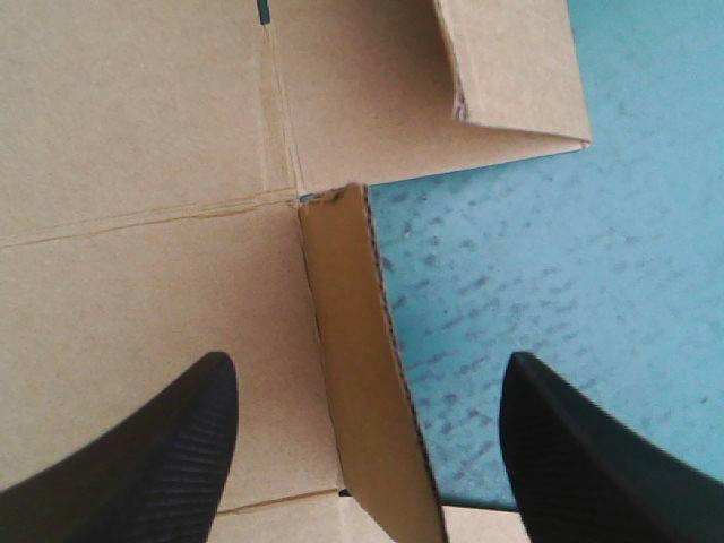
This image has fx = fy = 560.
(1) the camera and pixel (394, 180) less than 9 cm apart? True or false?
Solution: False
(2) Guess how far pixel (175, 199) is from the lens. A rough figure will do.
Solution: 19 cm, roughly.
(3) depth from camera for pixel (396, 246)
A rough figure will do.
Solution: Close to 19 cm.
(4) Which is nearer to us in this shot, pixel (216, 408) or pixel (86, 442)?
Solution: Should be pixel (216, 408).
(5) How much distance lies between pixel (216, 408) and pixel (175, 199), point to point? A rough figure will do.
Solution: ~10 cm
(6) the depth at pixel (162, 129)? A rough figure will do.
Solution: Maybe 19 cm.
